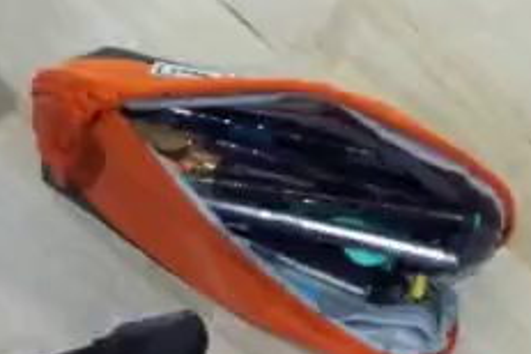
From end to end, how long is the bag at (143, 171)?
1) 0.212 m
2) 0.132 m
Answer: 1
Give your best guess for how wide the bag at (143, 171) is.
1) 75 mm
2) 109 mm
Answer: 2
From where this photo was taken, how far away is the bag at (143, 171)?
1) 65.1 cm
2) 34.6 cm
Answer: 2
